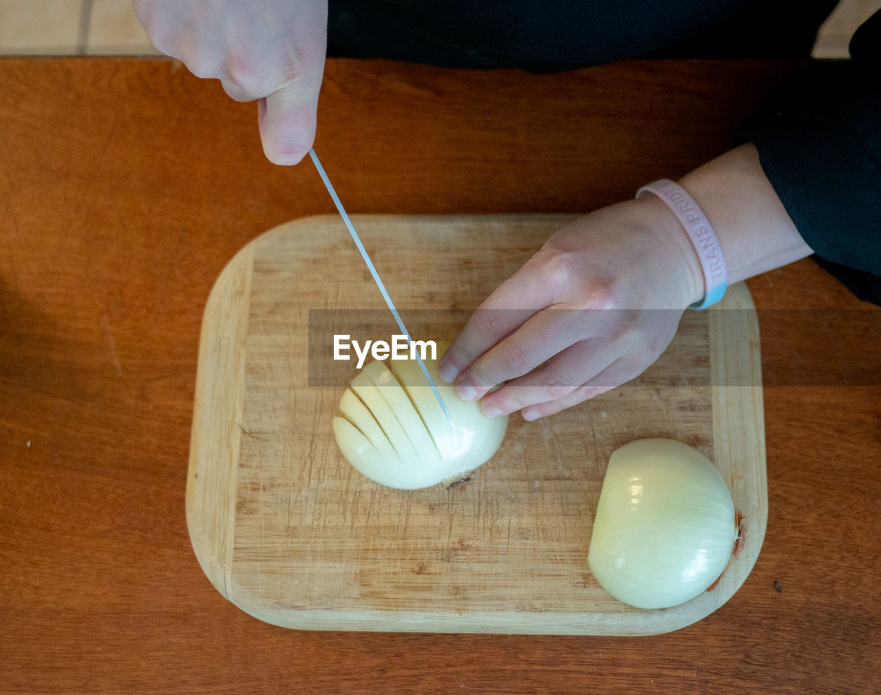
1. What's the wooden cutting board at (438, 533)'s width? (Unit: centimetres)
31.8 centimetres
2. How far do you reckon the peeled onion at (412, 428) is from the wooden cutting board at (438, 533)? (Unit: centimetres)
6.2 centimetres
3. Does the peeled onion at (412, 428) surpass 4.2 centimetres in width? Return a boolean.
true
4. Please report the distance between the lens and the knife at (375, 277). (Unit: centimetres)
50.2 centimetres
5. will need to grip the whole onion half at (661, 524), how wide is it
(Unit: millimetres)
87 millimetres
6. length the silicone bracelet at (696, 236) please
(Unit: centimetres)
6.9 centimetres
